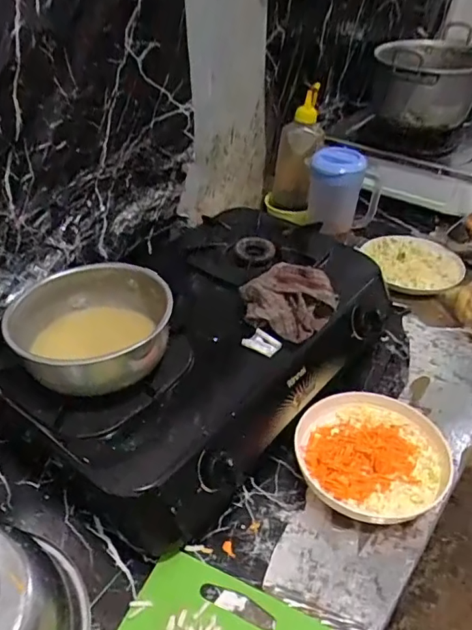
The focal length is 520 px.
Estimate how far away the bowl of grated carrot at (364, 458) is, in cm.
66.7
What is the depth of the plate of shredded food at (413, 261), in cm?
94.8
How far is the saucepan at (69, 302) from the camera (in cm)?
62.8
